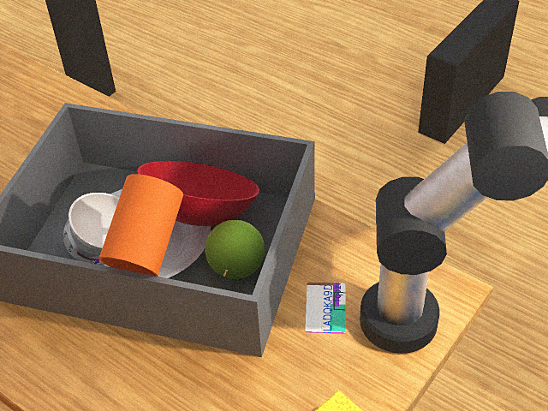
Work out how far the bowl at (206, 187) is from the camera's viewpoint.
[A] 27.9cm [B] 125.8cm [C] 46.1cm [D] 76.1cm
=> [B]
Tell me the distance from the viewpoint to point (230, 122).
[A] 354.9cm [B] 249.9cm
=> [B]
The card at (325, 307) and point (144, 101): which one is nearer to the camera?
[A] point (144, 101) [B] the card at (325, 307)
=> [B]
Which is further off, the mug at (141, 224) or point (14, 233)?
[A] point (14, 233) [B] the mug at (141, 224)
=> [A]
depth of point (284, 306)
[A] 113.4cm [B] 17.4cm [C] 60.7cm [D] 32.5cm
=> [A]
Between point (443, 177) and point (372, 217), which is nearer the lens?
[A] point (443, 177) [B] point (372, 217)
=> [A]
